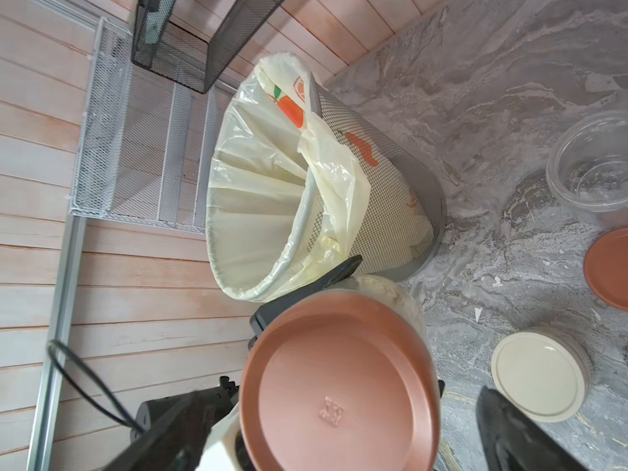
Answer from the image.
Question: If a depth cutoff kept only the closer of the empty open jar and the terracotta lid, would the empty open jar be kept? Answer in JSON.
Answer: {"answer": "no"}

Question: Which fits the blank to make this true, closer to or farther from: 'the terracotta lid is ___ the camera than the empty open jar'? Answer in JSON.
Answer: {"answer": "closer to"}

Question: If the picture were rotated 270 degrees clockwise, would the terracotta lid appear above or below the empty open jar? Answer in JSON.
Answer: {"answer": "below"}

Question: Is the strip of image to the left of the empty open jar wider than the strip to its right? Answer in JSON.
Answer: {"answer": "yes"}

